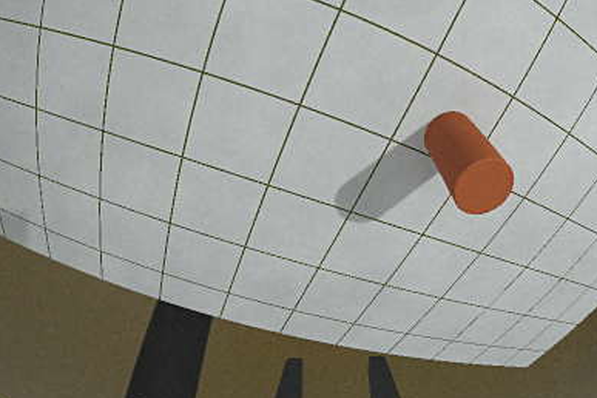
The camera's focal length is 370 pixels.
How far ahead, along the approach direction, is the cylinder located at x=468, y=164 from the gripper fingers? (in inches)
About 2.3 in
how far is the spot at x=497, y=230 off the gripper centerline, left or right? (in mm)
Right: 111 mm
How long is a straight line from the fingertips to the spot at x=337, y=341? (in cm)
About 18.9 cm
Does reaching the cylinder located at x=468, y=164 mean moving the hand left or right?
Right
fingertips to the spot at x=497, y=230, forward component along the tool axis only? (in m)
About 0.108 m
